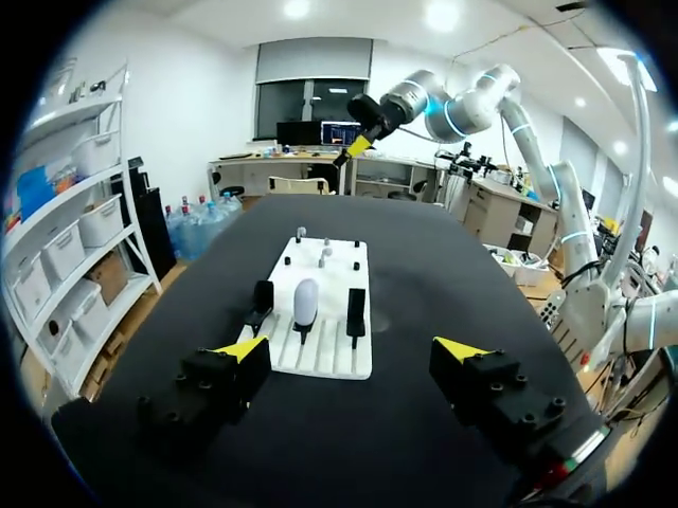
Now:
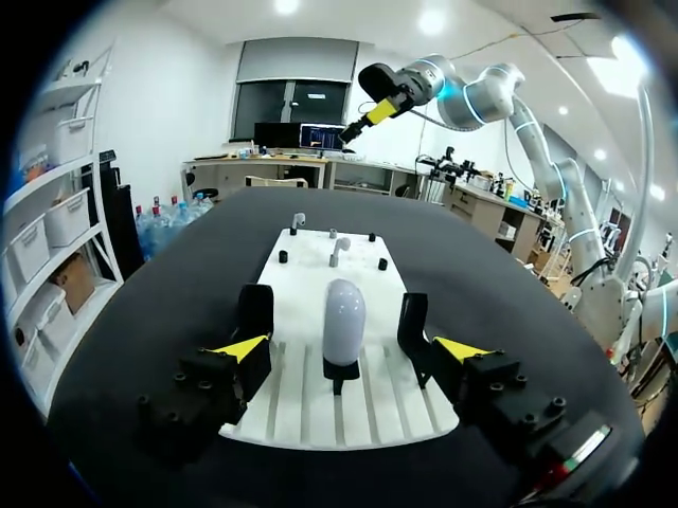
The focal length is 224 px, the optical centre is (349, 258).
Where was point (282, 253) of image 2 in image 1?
[286, 258]
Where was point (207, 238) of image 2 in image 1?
[234, 245]
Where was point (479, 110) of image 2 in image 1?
[458, 125]
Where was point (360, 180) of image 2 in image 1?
[382, 175]
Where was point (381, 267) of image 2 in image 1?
[355, 268]
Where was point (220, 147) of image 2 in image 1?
[245, 146]
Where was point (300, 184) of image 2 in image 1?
[320, 184]
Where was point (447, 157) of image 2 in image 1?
[465, 152]
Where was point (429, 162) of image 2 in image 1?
[448, 157]
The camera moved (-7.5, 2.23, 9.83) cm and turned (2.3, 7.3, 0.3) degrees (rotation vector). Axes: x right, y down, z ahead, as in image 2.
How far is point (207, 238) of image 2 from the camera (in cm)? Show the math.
Same point in image 1: (234, 245)
Lens distortion: too large to triangulate
Depth ≈ 29.9 cm
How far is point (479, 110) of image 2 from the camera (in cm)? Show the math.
Same point in image 1: (458, 125)
Lens distortion: too large to triangulate
Depth ≈ 32.2 cm
